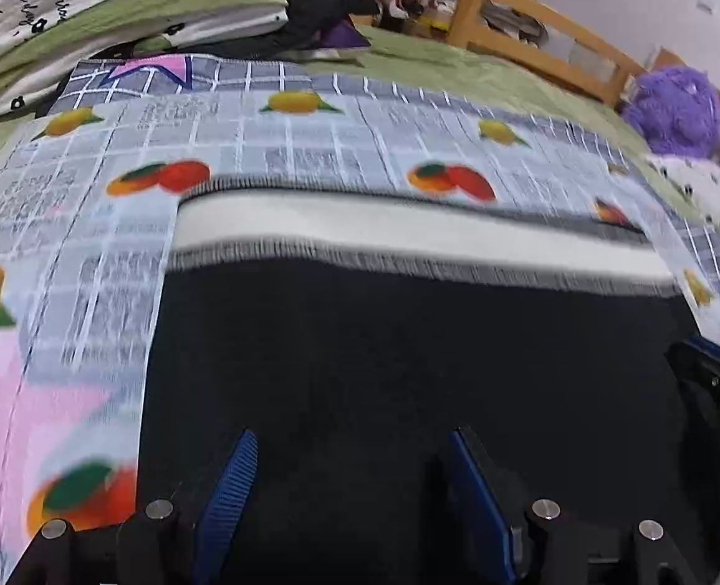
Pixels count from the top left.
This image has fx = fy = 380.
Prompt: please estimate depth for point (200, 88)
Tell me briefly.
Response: From the viewpoint of this photo, point (200, 88) is 39.3 centimeters away.

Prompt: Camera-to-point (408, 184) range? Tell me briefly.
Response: Point (408, 184) appears at a camera distance of 31.1 centimeters.

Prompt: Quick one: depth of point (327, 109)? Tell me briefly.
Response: Point (327, 109) sits 36.3 centimeters from the camera.

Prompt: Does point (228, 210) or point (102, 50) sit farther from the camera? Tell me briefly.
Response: Of point (228, 210) and point (102, 50), the camera is farther from point (102, 50).

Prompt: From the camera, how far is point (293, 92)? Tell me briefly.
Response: Seen from the camera, point (293, 92) lies at a depth of 37.3 centimeters.

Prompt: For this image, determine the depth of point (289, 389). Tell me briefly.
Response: Point (289, 389) has a depth from the camera of 12.8 centimeters.

